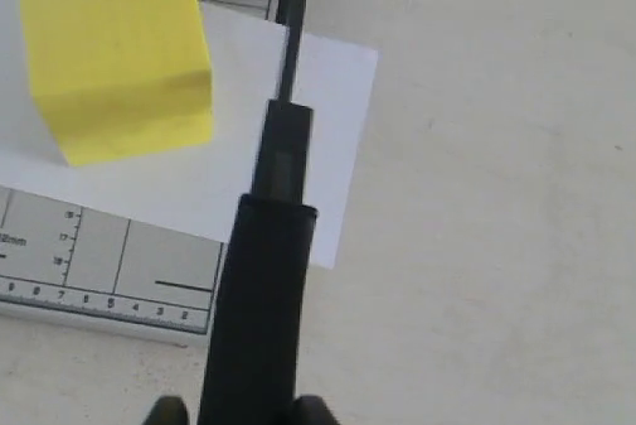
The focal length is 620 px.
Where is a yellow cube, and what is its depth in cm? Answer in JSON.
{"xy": [120, 68], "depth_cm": 20.8}
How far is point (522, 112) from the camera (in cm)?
31.8
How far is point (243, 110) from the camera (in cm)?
27.3
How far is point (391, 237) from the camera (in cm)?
30.0
